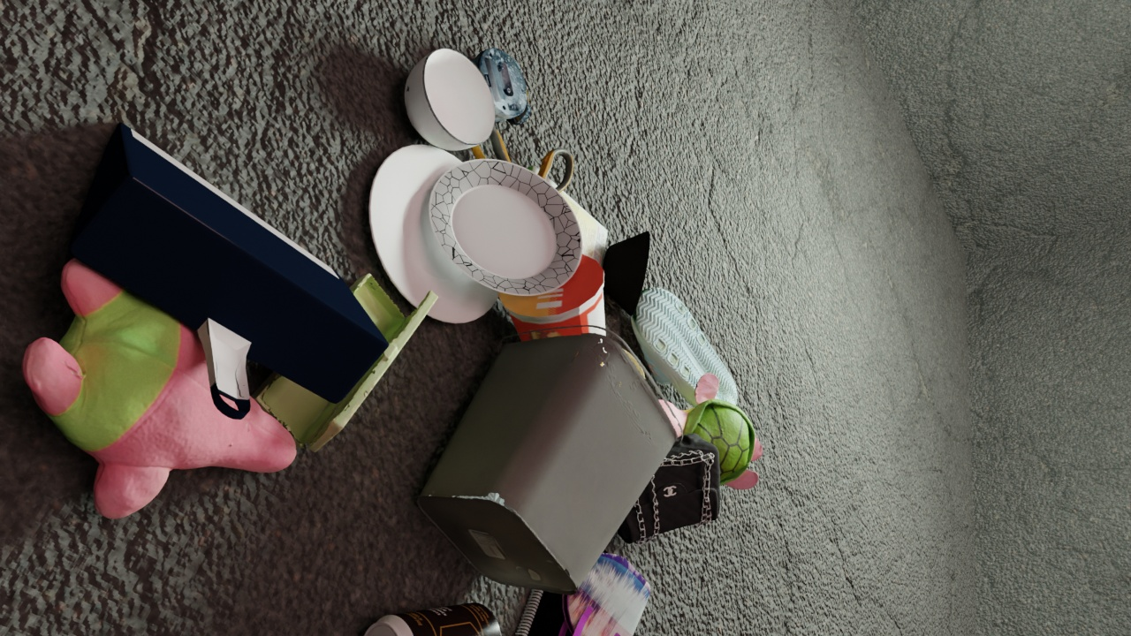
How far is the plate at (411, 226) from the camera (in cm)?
92.5
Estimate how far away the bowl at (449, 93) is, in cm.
93.6
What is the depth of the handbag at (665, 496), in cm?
106.1
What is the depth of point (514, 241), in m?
0.937
